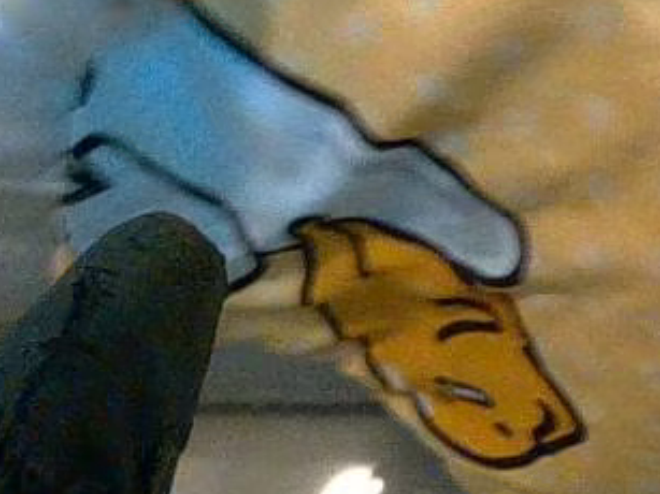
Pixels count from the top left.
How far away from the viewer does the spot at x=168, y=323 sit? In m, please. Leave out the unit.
0.09
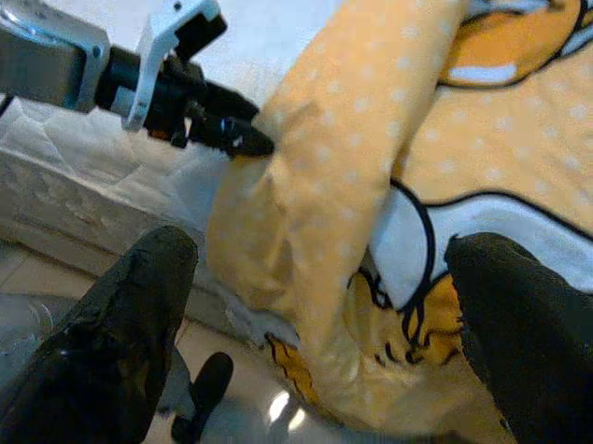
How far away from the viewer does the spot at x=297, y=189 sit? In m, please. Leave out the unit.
0.30
